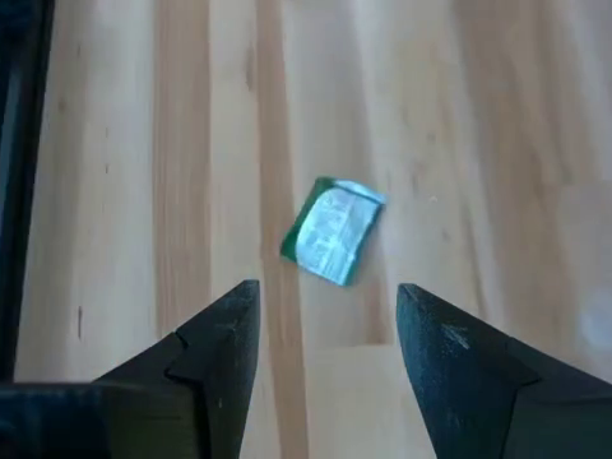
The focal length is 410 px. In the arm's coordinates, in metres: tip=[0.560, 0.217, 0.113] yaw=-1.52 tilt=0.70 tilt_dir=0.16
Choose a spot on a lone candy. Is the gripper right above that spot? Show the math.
Lone candy: at (332, 230)
Going straight down, the gripper lands at: (337, 338)
Offset right in the picture ~ -0.001 m
Offset up in the picture ~ 0.053 m
Picture right, in the arm's axes = (cos(yaw), sin(yaw)) = (cos(-1.52), sin(-1.52)) = (0.051, -0.999)
Picture up, in the arm's axes = (-sin(yaw), cos(yaw)) = (0.999, 0.051)
Move = offset right * picture right + offset up * picture up = -0.001 * (0.051, -0.999) + 0.053 * (0.999, 0.051) = (0.053, 0.004) m
Target = tip + move = (0.560, 0.217) + (0.053, 0.004) = (0.613, 0.221) m
Length of the move = sqrt(0.053**2 + 0.004**2) = 0.053 m
Lined up (within 0.02 m)? 0.053 >= 0.02, so no
